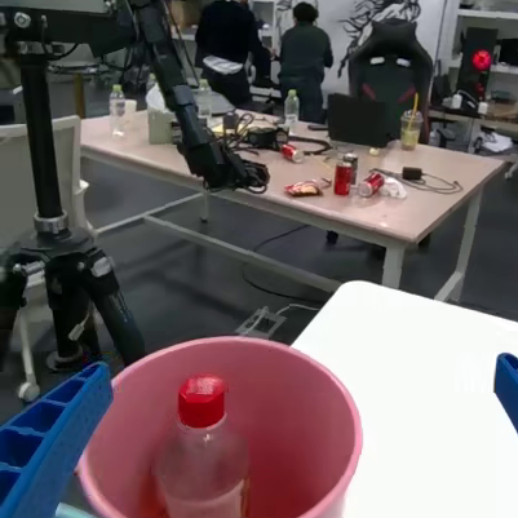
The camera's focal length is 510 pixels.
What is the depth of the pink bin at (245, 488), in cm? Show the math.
True size: about 13.4 cm
Edge pixels: (83, 488), (346, 488)
Size in pixels = 346 - 83 = 263 px
Depth = focal length * true size / size in pixels = 510 * 13.4 / 263 = 26.0 cm
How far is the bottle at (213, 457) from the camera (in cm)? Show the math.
True size: about 6.3 cm
Edge pixels: (155, 457), (247, 457)
Size in pixels = 247 - 155 = 92 px
Depth = focal length * true size / size in pixels = 510 * 6.3 / 92 = 34.9 cm
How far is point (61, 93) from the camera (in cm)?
574.7
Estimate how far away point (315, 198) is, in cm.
161.8
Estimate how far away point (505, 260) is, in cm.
310.3
